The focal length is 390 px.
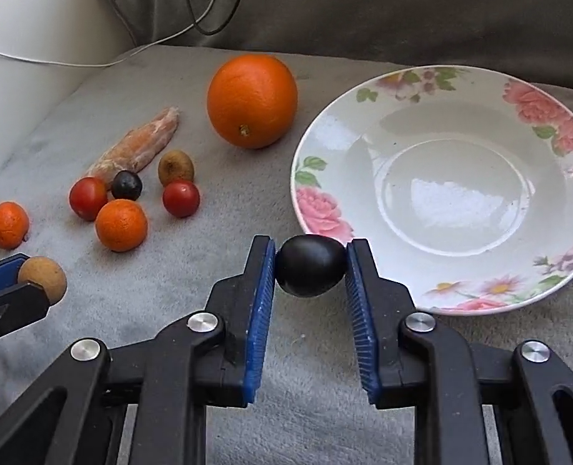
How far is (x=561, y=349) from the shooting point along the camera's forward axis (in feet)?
0.47

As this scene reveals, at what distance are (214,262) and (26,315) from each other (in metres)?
0.11

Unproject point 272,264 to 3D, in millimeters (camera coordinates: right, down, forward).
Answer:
(-4, 9, 113)

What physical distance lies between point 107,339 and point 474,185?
23.1cm

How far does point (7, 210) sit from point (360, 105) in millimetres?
290

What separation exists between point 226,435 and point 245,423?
0.43 inches

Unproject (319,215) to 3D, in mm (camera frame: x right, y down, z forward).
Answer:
(17, -9, 194)

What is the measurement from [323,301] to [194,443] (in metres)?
0.14

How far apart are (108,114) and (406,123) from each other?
11.66 inches

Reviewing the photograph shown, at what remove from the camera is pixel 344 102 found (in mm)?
235

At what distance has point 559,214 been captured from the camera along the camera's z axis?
0.17 metres

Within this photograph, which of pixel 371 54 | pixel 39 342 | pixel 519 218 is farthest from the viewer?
pixel 371 54

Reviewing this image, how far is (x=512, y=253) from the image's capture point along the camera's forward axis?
16.8cm

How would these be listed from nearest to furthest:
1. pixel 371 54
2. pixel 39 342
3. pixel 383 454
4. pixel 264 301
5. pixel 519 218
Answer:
pixel 264 301, pixel 383 454, pixel 519 218, pixel 39 342, pixel 371 54

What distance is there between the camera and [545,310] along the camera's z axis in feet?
0.51

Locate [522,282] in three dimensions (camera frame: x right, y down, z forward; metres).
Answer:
(0.102, 0.027, 0.146)

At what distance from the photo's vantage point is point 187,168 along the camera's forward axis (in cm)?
26.1

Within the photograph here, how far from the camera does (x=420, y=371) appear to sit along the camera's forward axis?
2.90 inches

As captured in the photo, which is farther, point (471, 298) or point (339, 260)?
point (471, 298)

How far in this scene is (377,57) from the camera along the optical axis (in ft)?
1.08

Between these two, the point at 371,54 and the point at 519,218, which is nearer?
the point at 519,218

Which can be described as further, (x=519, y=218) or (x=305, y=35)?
(x=305, y=35)

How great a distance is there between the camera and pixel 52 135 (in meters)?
0.37
